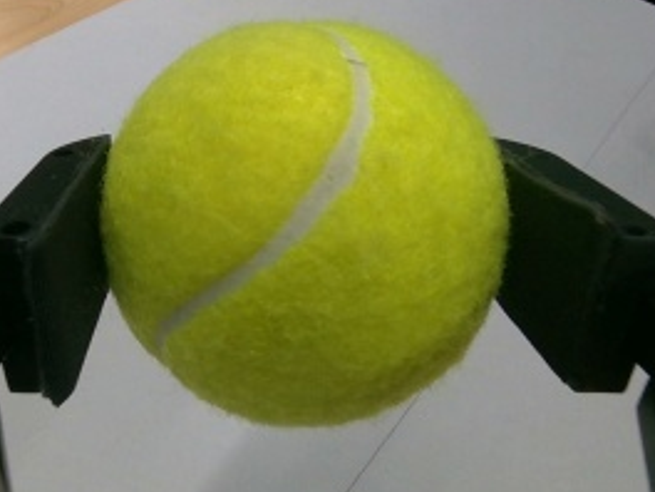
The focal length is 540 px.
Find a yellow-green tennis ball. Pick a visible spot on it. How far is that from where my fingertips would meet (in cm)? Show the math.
Where the fingertips would meet: at (284, 198), depth ≈ 10.8 cm
Yellow-green tennis ball: at (306, 209), depth ≈ 7.3 cm
Ahead = object depth - fingertip depth = 7.3 - 10.8 = -3.5 cm
Right of the fingertips ≈ 0.1 cm
Down from the fingertips ≈ 0.3 cm
Total distance = √(ahead² + right² + down²) = √((-3.5)² + 0.1² + 0.3²) = 3.5 cm
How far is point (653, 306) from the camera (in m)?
0.075
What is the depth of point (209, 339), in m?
0.080
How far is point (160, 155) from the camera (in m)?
0.082
